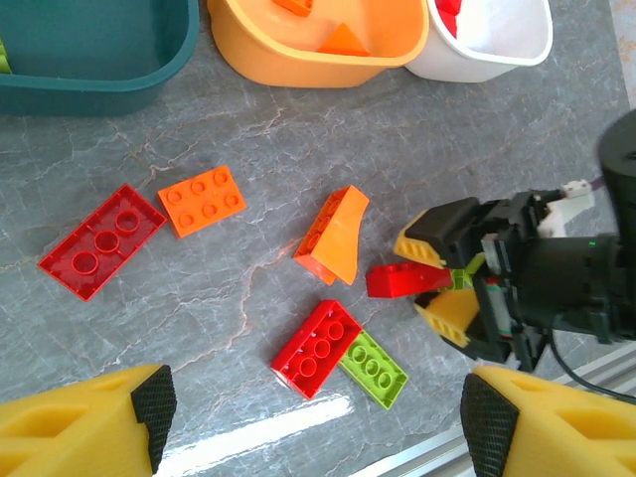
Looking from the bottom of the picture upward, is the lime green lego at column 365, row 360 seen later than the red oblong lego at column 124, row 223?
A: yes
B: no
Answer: B
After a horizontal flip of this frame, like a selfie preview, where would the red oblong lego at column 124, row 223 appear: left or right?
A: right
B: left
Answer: A
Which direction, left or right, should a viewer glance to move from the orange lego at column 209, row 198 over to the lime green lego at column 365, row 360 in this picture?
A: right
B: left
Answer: A
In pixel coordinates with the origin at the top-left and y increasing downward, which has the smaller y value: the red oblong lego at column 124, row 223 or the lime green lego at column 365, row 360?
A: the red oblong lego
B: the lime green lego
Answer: A
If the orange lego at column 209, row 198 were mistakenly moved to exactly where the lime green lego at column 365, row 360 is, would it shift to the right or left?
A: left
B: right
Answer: B
